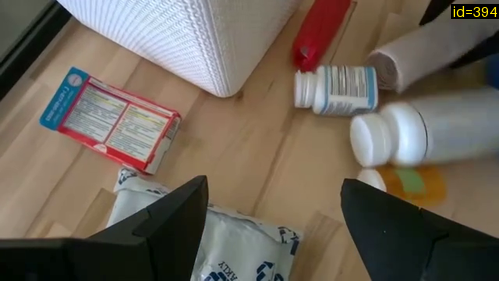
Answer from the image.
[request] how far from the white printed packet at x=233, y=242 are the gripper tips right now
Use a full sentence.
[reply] Measured at the fingertips, my distance to the white printed packet at x=233, y=242 is 13.2 centimeters.
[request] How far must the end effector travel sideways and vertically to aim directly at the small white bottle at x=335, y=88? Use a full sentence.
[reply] To point right at the small white bottle at x=335, y=88, I need to shift 8.1 centimeters to the right and 1.7 centimeters up.
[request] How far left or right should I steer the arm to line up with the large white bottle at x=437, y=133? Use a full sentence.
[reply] The lateral move that lines the hand up with the large white bottle at x=437, y=133 is 16.9 centimeters to the right.
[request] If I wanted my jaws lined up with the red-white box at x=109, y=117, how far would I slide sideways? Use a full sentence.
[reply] In the left-right direction, the red-white box at x=109, y=117 is displaced from the claw by 17.6 centimeters to the left.
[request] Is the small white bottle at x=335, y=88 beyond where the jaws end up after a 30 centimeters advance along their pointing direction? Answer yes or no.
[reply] No.
